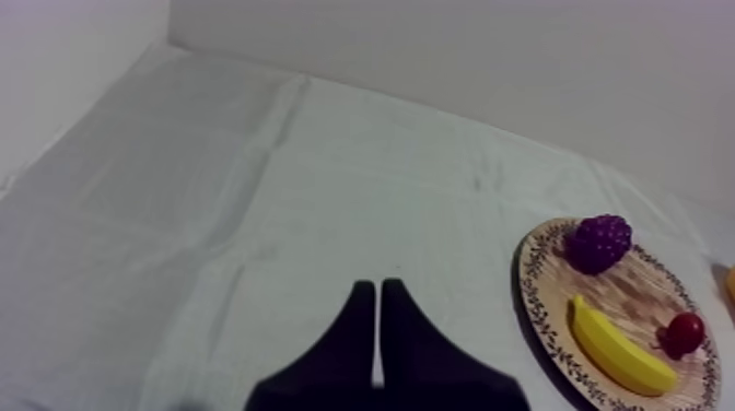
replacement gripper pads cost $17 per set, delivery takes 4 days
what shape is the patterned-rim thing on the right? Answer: It's round and flat, like a plate.
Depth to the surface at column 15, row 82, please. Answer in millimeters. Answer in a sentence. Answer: The distance between the camera and the surface at column 15, row 82 comes out to 303 millimeters.
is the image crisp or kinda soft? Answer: It's fairly soft and a bit blurry, with little fine detail.
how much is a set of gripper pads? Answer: $17 per set
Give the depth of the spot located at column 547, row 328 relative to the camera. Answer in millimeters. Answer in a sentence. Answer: Judging by eye, the spot located at column 547, row 328 is 367 millimeters from the camera.
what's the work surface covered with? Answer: It's covered with a pale, wrinkled sheet or cloth.
